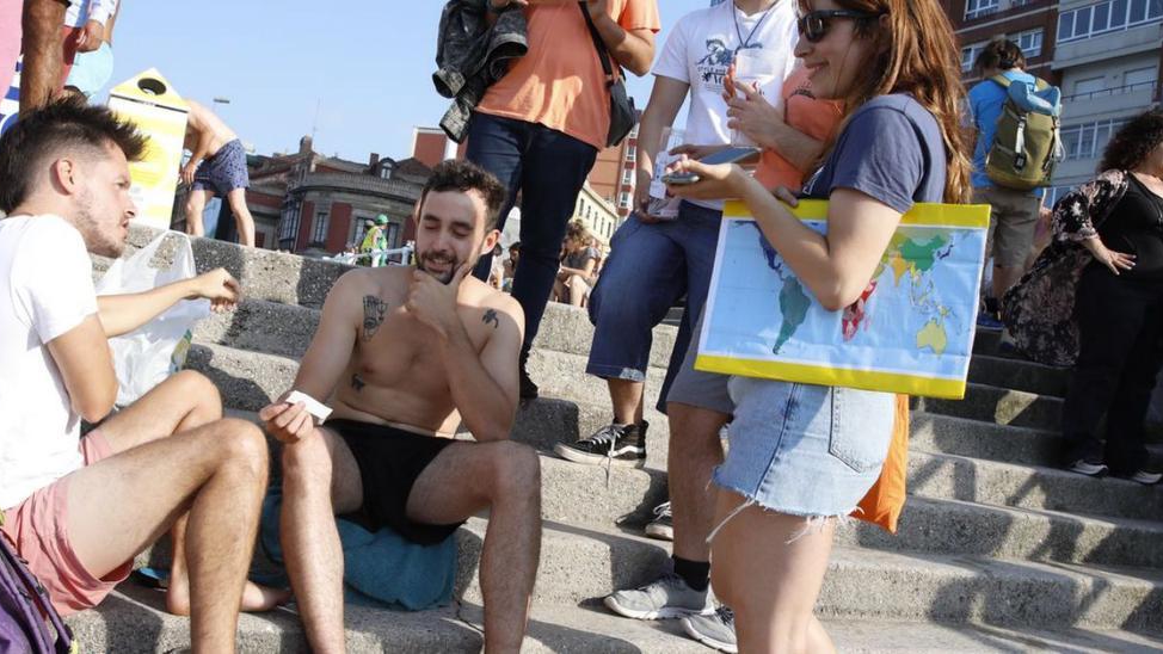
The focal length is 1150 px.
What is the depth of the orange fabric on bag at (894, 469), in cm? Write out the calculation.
Endpoints: (908, 396), (861, 521)
Physical span ≈ 27.4 cm
Apparent span = sqrt((908 - 861)^2 + (521 - 396)^2) = 134 px
Distance from the camera = focal length * physical span / apparent span = 1150 * 27.4 / 134 = 235.1 cm
